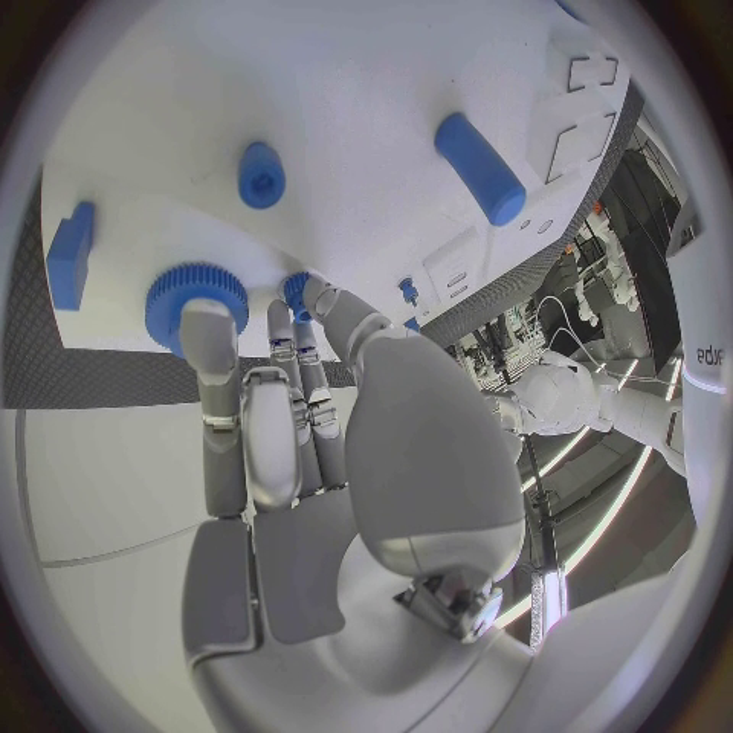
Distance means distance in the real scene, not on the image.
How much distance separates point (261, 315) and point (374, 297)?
4.04 inches

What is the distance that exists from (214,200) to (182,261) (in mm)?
35

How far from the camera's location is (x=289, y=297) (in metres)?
0.125

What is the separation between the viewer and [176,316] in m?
0.085

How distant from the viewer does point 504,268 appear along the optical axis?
0.240 m

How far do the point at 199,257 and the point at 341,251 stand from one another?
80 millimetres

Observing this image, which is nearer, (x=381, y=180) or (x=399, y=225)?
(x=381, y=180)

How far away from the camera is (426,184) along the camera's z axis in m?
0.088

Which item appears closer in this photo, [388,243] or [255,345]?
[388,243]

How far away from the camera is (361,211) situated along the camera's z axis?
0.095 m

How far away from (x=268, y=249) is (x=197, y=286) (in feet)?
0.128

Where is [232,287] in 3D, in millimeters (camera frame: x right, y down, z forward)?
(-70, -34, 98)

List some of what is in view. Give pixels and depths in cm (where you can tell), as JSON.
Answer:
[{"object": "blue gear", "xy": [182, 292], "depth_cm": 7.7}, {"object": "board", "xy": [353, 92]}, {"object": "blue round peg", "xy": [261, 174]}, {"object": "blue cylinder", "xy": [477, 170], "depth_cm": 5.5}, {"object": "blue block", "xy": [69, 254]}]

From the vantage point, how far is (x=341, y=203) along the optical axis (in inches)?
3.41

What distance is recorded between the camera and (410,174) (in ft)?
0.266

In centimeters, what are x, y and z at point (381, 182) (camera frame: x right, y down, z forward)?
(1.0, -6.8, 8.2)

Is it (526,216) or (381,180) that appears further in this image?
(526,216)

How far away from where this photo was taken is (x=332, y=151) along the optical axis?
0.201ft
